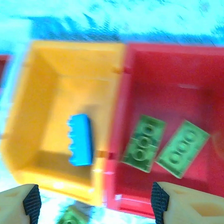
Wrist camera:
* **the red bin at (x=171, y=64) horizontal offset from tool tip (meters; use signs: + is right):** 0.088
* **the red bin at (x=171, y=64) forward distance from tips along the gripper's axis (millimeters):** 152
